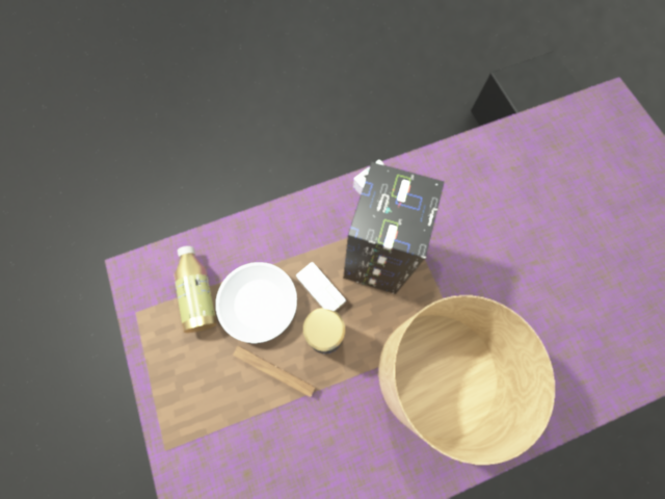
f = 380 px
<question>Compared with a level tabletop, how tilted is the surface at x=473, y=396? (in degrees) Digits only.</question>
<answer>0</answer>
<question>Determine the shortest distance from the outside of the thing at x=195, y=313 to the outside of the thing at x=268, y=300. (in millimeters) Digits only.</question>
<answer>9</answer>
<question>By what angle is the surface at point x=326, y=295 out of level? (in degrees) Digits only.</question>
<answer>0</answer>
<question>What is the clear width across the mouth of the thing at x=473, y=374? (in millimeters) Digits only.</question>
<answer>213</answer>
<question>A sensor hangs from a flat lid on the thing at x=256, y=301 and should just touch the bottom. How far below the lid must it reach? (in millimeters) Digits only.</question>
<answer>29</answer>
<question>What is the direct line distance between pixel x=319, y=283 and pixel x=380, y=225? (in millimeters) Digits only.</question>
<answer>244</answer>
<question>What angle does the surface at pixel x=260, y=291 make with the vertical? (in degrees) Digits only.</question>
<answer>90</answer>
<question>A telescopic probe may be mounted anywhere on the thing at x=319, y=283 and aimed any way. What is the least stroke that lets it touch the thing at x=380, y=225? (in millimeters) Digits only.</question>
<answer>28</answer>
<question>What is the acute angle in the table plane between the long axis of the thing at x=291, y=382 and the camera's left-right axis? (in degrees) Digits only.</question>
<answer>27</answer>
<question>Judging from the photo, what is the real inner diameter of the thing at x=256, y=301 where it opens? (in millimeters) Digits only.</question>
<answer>139</answer>
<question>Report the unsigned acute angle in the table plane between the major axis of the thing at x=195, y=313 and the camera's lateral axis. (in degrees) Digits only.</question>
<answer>74</answer>
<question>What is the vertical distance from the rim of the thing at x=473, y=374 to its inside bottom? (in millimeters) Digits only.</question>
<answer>183</answer>
